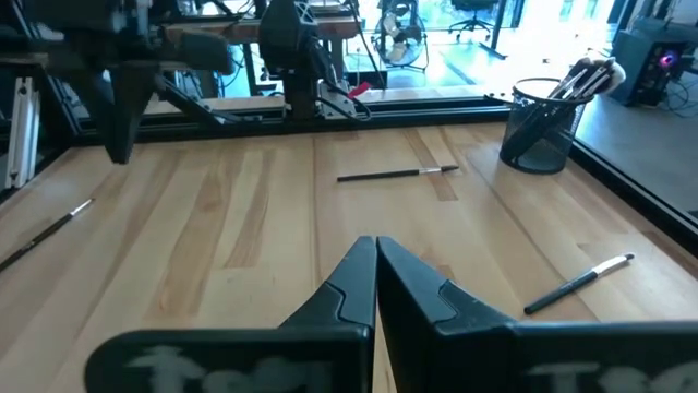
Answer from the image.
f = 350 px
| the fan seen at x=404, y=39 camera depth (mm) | 3499 |
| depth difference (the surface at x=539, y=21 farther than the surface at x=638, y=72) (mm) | 1109 |
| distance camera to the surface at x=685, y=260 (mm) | 327 |
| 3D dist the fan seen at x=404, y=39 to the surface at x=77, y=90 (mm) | 3620 |
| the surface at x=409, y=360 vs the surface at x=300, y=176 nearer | surface at x=409, y=360 |
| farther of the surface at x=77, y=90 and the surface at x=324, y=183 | surface at x=324, y=183 |
